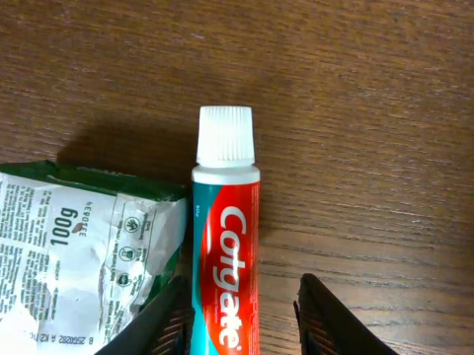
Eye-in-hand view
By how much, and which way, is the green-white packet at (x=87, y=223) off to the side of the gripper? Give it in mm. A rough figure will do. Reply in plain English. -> For the fingers to line up with the green-white packet at (x=87, y=223), the hand should shift 43 millimetres to the left.
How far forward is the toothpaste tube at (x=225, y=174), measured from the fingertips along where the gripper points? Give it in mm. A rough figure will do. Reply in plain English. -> The along-axis distance from the fingertips to the toothpaste tube at (x=225, y=174) works out to 12 millimetres.
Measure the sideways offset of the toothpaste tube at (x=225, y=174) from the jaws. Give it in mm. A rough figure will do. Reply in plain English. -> Measured sideways from the fingers, the position of the toothpaste tube at (x=225, y=174) is 5 millimetres to the left.
